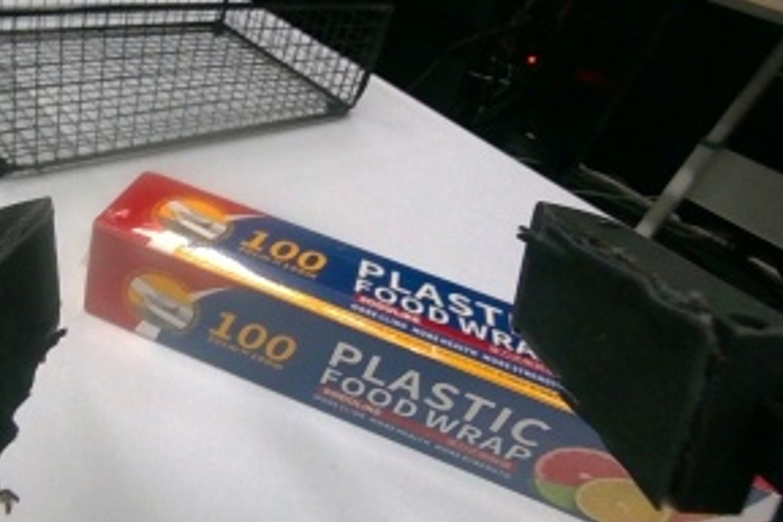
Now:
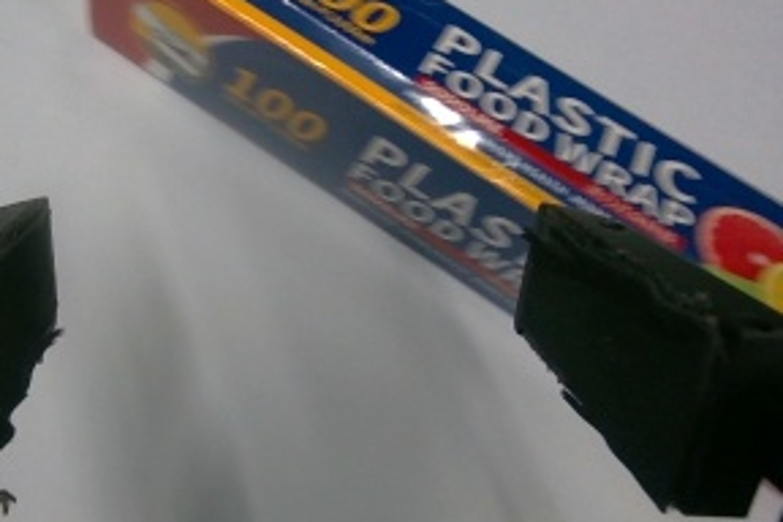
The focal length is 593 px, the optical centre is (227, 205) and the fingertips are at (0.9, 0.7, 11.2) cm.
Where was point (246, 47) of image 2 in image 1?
[225, 295]
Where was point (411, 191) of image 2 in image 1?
[371, 381]
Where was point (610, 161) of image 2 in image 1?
[494, 329]
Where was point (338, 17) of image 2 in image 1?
[287, 264]
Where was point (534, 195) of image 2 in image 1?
[458, 359]
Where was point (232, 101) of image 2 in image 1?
[217, 343]
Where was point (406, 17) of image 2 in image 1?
[330, 258]
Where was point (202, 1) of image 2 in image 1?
[191, 266]
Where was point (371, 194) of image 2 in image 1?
[340, 393]
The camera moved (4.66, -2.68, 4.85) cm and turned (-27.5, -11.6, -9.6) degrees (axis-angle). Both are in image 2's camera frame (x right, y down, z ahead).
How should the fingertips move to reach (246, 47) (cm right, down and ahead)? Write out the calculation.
In image 1: (225, 295)
Lens distortion: small
Without the rotation = (225, 295) rotated by (27.5, 11.6, 9.6) degrees = (360, 11)
Parallax in x = 360 - 246 = 114 px
Pixels from centre = 360 - 227 = 133 px
Depth = (focal length * move right - pixels from centre * move ahead) / parallax = (593 * 4.66 - 133 * 4.85) / 114 = (2763.38 - 645.05) / 114 = 2118.33 / 114 = 18.6 cm
Right of the camera = (x - centre x) * depth / focal length = (246 - 227) * 18.6 / 593 = 0.6 cm
Down from the camera = (y - centre y) * depth / focal length = (47 - 205) * 18.6 / 593 = -5.0 cm
Offset = (right, down, depth) - fingertips = (0.6, -5.0, 18.6) - (0.9, 0.7, 11.2) = (-0.3, -5.7, 7.4) cm
Is that point where the fingertips would close? no
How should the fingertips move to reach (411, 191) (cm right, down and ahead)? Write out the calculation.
In image 1: (371, 381)
Lens distortion: small
Without the rotation = (371, 381) rotated by (27.5, 11.6, 9.6) degrees = (492, 125)
Parallax in x = 492 - 411 = 81 px
Pixels from centre = 492 - 227 = 265 px
Depth = (focal length * move right - pixels from centre * move ahead) / parallax = (593 * 4.66 - 265 * 4.85) / 81 = (2763.38 - 1285.25) / 81 = 1478.13 / 81 = 18.2 cm
Right of the camera = (x - centre x) * depth / focal length = (411 - 227) * 18.2 / 593 = 5.6 cm
Down from the camera = (y - centre y) * depth / focal length = (191 - 205) * 18.2 / 593 = -0.4 cm
Offset = (right, down, depth) - fingertips = (5.6, -0.4, 18.2) - (0.9, 0.7, 11.2) = (4.7, -1.1, 7.0) cm
Is that point where the fingertips would close? no
